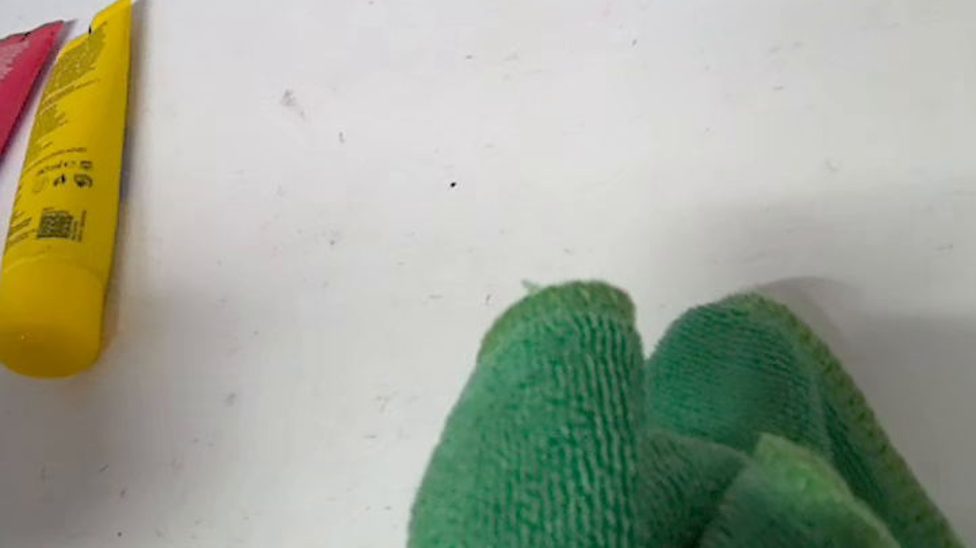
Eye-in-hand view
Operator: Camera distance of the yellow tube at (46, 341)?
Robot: approximately 10 in
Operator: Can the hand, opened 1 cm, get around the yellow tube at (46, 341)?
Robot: no
